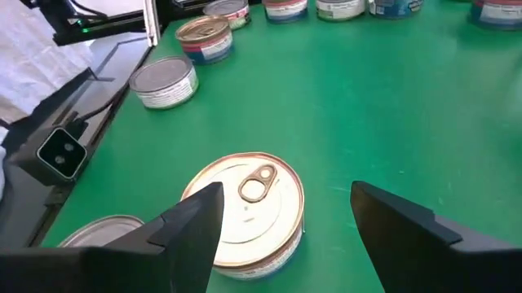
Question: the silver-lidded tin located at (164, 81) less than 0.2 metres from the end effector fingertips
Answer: no

